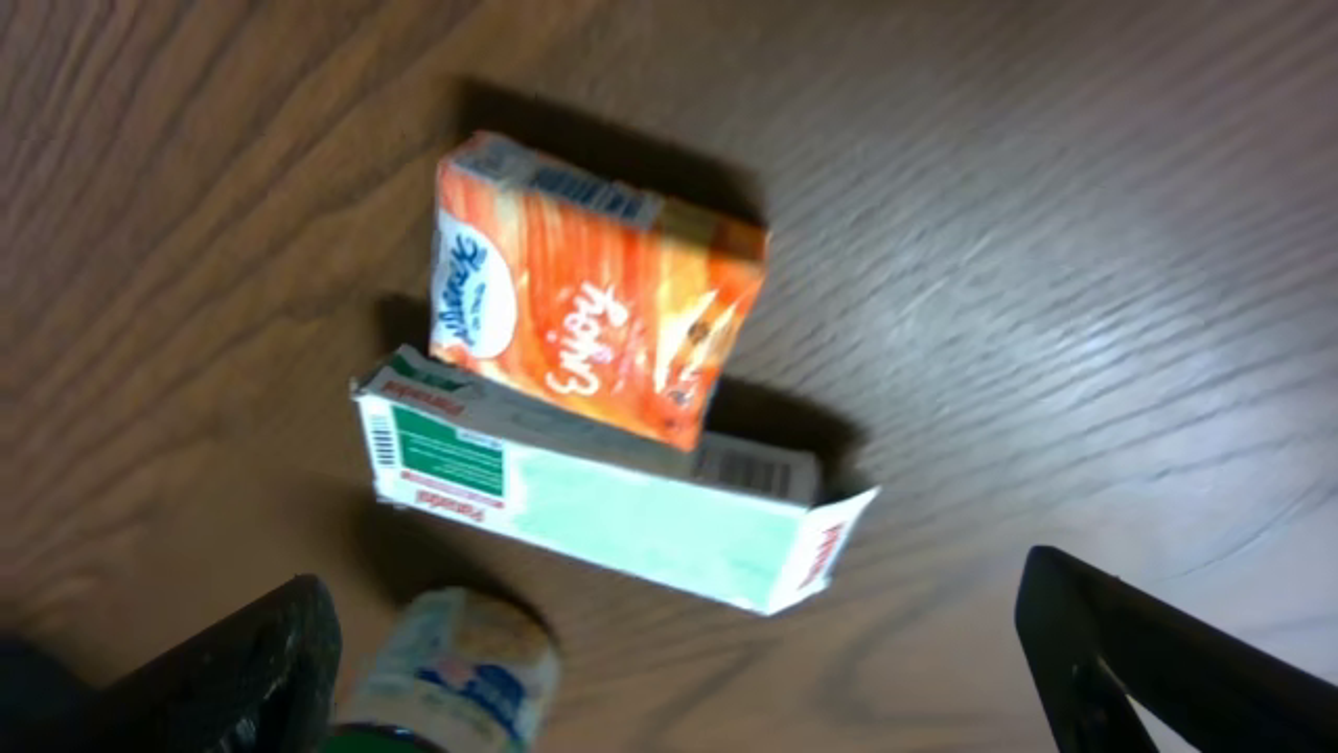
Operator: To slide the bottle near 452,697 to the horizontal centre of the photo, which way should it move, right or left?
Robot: right
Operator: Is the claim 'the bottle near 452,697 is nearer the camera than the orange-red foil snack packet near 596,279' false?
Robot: yes
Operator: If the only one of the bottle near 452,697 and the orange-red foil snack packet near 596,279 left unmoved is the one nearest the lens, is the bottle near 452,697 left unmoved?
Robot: no
